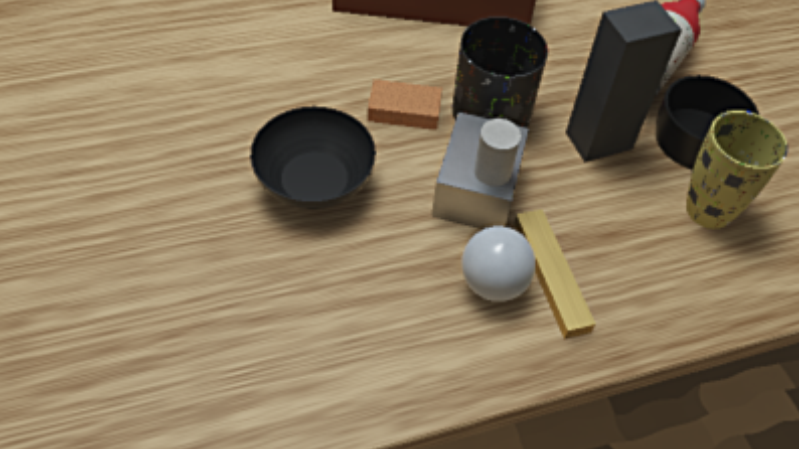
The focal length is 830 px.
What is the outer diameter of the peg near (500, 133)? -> 3.6 centimetres
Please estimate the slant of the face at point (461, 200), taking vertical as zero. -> 1 deg
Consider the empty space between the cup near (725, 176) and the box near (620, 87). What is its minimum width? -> 6.7 centimetres
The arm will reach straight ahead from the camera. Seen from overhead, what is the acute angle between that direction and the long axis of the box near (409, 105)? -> 87 deg
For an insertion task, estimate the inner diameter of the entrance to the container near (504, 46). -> 8.7 centimetres
